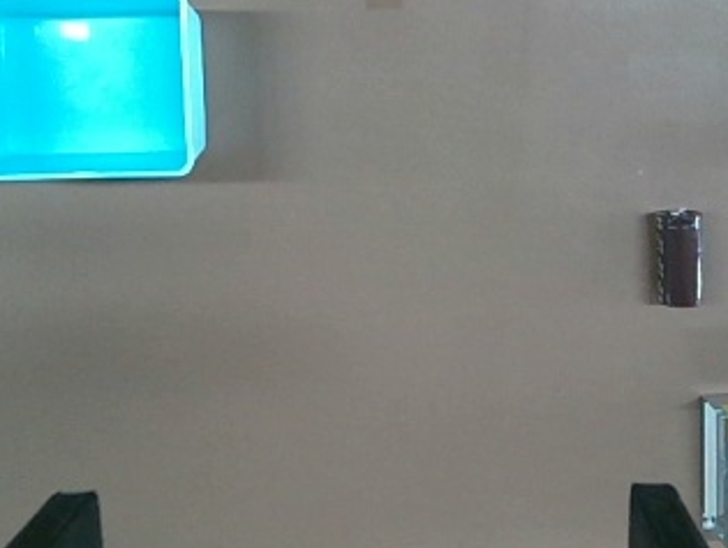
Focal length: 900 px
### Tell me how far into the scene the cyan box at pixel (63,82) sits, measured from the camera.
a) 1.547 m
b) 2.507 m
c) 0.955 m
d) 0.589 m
d

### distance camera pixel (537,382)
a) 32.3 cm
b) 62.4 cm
b

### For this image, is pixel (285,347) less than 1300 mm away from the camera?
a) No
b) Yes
b

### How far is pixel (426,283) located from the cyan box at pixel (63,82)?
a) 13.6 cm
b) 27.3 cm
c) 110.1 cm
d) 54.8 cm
b

